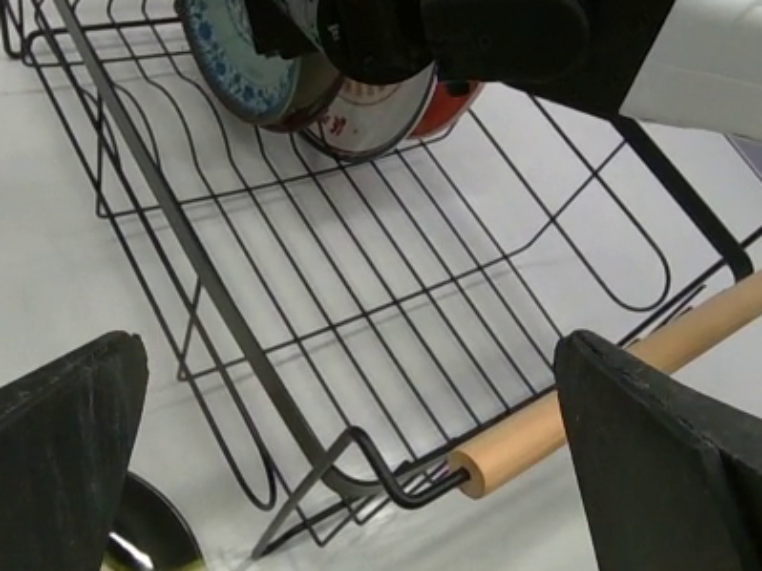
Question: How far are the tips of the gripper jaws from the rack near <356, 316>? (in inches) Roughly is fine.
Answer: 14 in.

